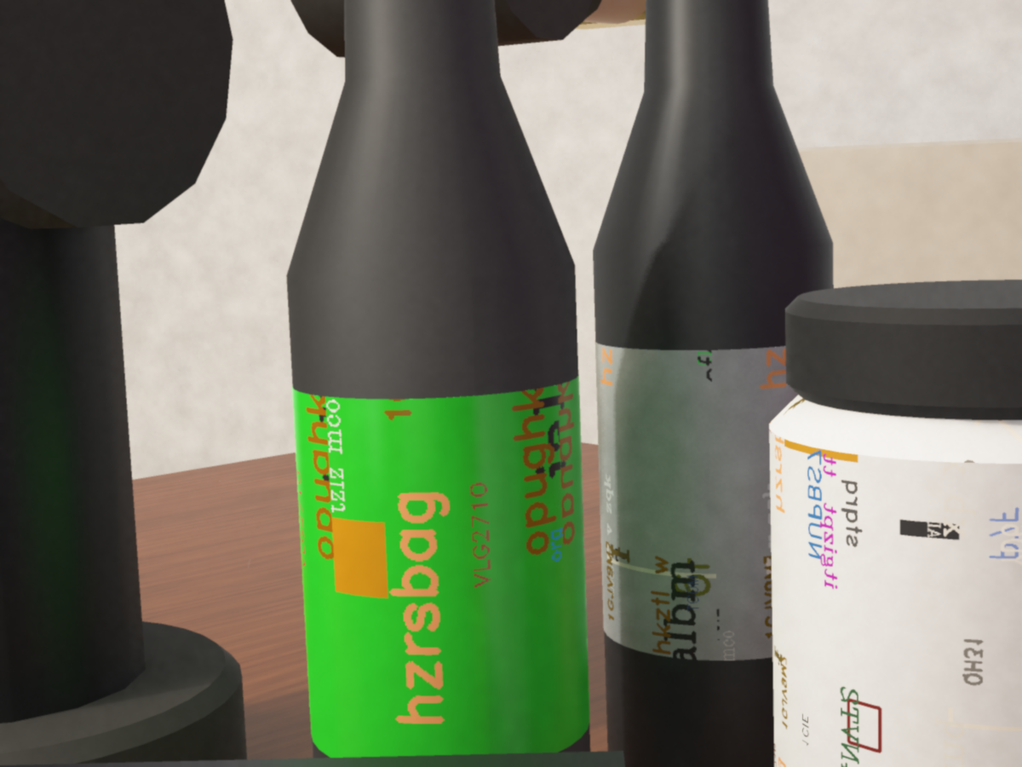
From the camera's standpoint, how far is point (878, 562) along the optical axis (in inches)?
8.21

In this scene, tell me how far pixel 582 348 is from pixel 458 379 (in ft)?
7.37

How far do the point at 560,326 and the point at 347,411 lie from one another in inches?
1.80

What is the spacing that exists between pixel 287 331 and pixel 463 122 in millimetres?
2455

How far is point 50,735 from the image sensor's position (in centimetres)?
34.4

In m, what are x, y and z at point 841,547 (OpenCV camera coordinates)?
(0.047, 0.023, 0.213)

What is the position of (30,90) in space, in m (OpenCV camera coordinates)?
(-0.103, -0.063, 0.325)

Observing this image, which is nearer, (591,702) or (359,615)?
(359,615)

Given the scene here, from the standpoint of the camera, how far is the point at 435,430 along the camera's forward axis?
0.29 meters

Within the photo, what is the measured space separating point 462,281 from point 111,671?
15.2 centimetres

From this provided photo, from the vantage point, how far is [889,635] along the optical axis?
8.22 inches

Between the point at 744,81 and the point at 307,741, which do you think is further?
the point at 307,741

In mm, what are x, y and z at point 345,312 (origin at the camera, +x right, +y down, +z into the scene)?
(-32, -14, 291)

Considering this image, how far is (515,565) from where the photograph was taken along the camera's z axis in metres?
0.30

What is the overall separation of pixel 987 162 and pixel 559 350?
1.75 metres

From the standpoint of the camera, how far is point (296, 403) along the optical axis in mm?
309

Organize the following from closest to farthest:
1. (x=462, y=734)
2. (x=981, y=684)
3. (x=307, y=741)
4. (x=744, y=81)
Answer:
(x=981, y=684) → (x=462, y=734) → (x=744, y=81) → (x=307, y=741)

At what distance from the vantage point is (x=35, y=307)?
1.143 ft

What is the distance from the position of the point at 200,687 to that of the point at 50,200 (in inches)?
4.93

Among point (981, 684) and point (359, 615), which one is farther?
point (359, 615)

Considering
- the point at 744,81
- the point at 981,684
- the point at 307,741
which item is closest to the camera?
the point at 981,684

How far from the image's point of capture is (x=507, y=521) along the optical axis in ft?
0.97

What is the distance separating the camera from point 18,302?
346mm
